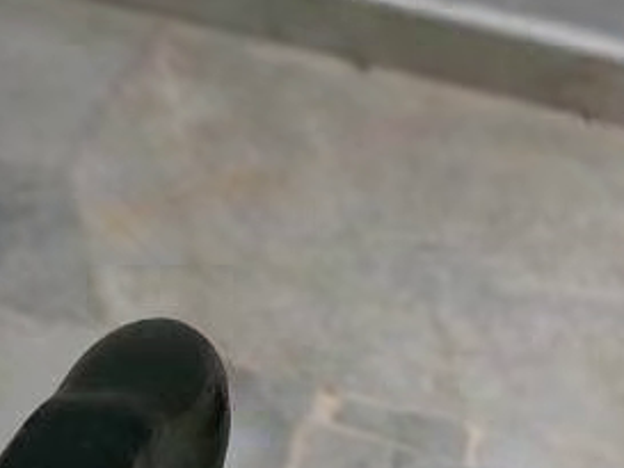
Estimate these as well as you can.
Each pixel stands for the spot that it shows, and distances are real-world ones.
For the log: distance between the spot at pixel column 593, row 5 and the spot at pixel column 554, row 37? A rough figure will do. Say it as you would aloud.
four centimetres
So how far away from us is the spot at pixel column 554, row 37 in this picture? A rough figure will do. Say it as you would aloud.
seventy-five centimetres
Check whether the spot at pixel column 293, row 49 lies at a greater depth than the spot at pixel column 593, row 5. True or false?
true
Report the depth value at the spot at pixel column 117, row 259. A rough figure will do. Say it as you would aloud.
seventy-seven centimetres
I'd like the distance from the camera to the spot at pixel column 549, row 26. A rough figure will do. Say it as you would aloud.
seventy-five centimetres
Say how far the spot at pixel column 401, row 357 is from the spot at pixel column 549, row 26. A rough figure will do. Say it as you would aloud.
twenty-nine centimetres
